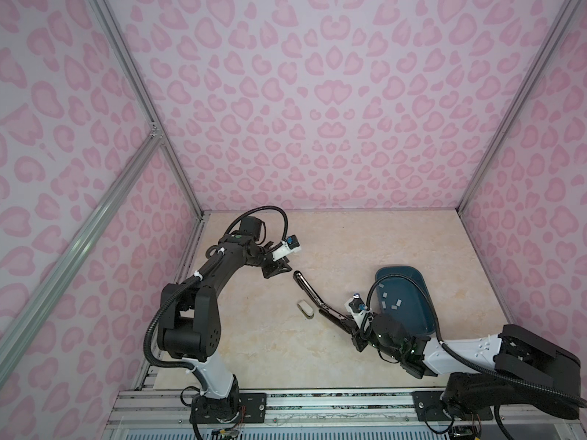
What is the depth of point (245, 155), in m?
1.056
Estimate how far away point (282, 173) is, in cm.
112.2
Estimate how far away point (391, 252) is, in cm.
109.2
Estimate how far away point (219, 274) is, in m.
0.551
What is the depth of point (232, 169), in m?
1.102
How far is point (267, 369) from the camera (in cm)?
82.1
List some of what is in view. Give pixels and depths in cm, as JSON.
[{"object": "aluminium diagonal frame bar", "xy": [135, 164], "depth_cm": 81.5}]
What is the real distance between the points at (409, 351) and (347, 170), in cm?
71.3
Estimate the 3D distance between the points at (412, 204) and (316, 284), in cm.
60.0
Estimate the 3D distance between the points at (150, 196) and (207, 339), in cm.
67.6
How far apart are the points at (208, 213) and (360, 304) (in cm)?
85.1
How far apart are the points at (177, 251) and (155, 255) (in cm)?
15.7
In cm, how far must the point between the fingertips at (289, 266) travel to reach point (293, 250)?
11.1
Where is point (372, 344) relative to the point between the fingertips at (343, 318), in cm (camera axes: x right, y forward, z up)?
6.6, -11.5, -3.4
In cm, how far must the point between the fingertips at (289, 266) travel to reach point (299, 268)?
14.5
